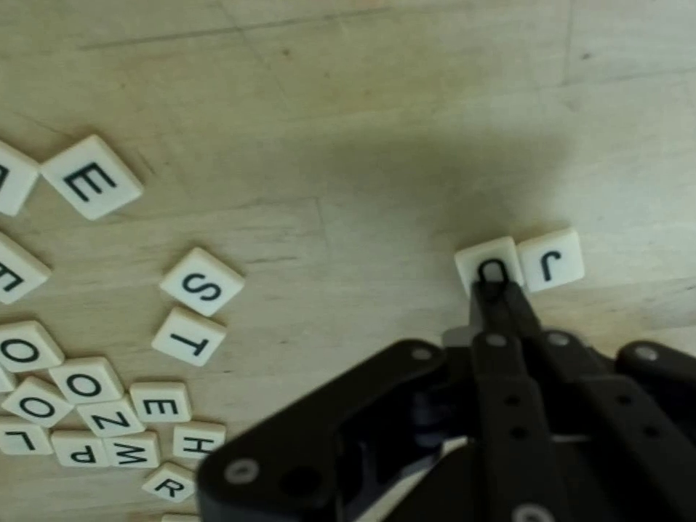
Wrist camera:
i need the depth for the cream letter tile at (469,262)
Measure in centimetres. 16.3
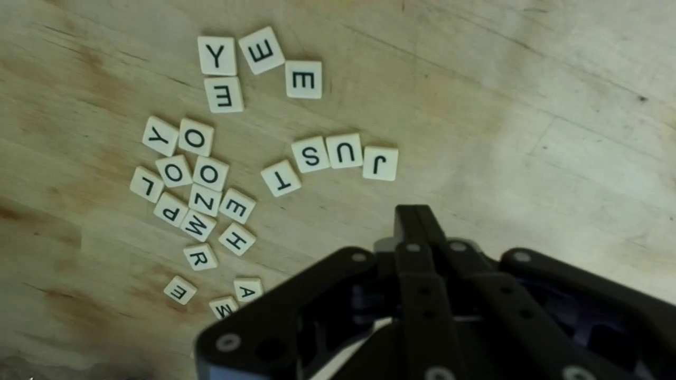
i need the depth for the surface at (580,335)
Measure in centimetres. 10.4
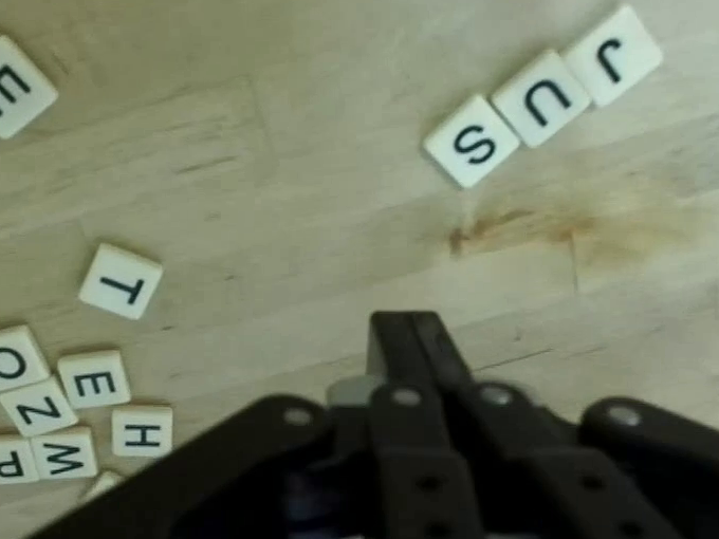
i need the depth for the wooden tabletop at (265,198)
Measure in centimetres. 20.8
